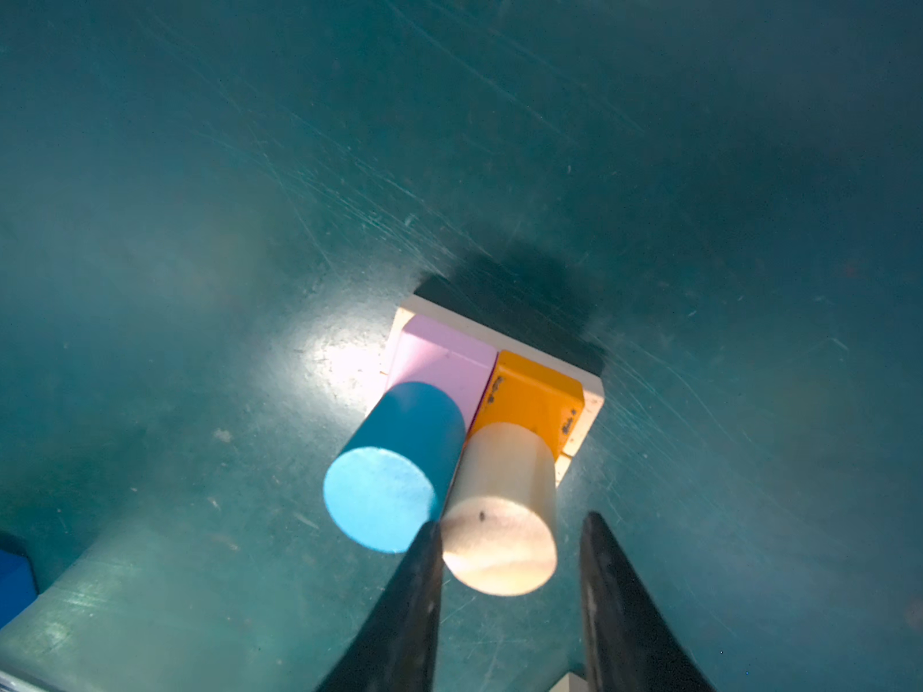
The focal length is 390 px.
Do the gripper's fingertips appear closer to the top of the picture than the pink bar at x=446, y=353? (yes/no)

No.

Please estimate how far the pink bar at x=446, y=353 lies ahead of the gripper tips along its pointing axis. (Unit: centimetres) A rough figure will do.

Close to 4 centimetres.

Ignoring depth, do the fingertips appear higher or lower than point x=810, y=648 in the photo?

The fingertips are higher in the photo.

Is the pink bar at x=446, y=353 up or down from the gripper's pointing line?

You'd move up.

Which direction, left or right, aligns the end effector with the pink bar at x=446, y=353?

I'm going with left.

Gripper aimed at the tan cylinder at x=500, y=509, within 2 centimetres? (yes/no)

Yes

